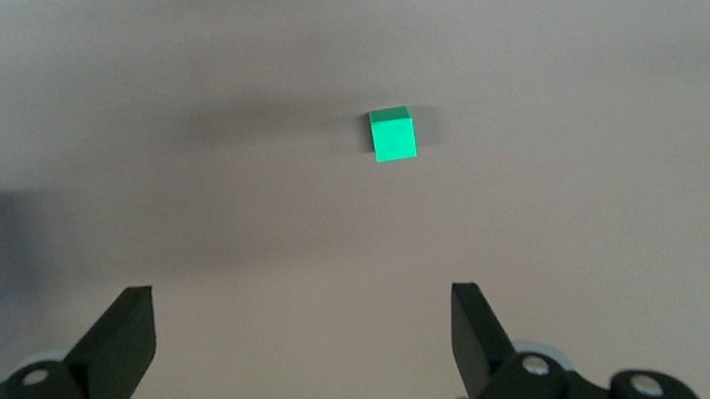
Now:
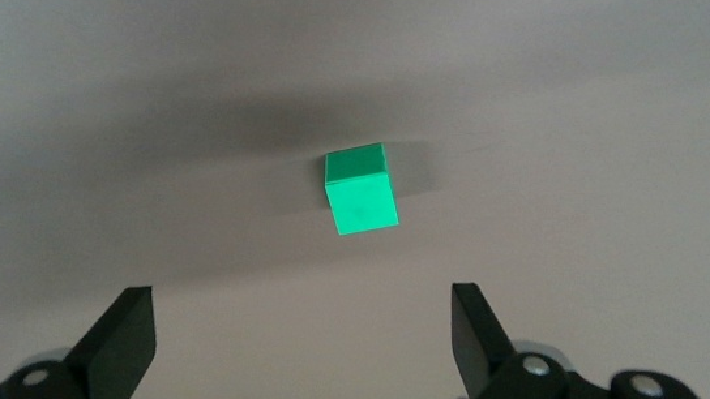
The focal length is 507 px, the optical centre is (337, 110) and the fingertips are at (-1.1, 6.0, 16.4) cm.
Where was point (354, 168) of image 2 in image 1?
[390, 116]
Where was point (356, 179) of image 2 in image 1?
[391, 121]
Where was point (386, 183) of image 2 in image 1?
[411, 126]
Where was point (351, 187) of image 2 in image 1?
[388, 126]
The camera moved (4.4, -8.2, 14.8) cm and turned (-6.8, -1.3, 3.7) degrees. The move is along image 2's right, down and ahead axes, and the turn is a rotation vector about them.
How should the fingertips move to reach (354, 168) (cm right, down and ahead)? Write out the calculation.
Match in image 1: (390, 116)
Lens distortion: small
With the camera's turn undone = (390, 116) rotated by (6.8, 1.3, -3.7) degrees = (400, 52)
Disparity in y = 52 - 168 = -116 px
Pixels from centre = 52 - 110 = -58 px
Depth = (focal length * move down - pixels from centre * move ahead) / disparity = (507 * (-8.2) - (-58) * 14.8) / (-116) = (-4157.4 - (-858.4)) / (-116) = -3299 / (-116) = 28.4 cm
Right of the camera = (x - centre x) * depth / focal length = (354 - 337) * 28.4 / 507 = 1.0 cm
Down from the camera = (y - centre y) * depth / focal length = (168 - 110) * 28.4 / 507 = 3.2 cm
From the fingertips = (right, down, depth) - fingertips = (1.0, 3.2, 28.4) - (-1.1, 6.0, 16.4) = (2.1, -2.8, 12.0) cm
Would the fingertips close on that exact spot? no
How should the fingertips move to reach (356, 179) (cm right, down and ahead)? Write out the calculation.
Match in image 1: (391, 121)
Lens distortion: small
With the camera's turn undone = (391, 121) rotated by (6.8, 1.3, -3.7) degrees = (402, 57)
Disparity in y = 57 - 179 = -122 px
Pixels from centre = 57 - 110 = -53 px
Depth = (focal length * move down - pixels from centre * move ahead) / disparity = (507 * (-8.2) - (-53) * 14.8) / (-122) = (-4157.4 - (-784.4)) / (-122) = -3373 / (-122) = 27.6 cm
Right of the camera = (x - centre x) * depth / focal length = (356 - 337) * 27.6 / 507 = 1.0 cm
Down from the camera = (y - centre y) * depth / focal length = (179 - 110) * 27.6 / 507 = 3.8 cm
From the fingertips = (right, down, depth) - fingertips = (1.0, 3.8, 27.6) - (-1.1, 6.0, 16.4) = (2.1, -2.2, 11.2) cm
Would the fingertips close on that exact spot? no
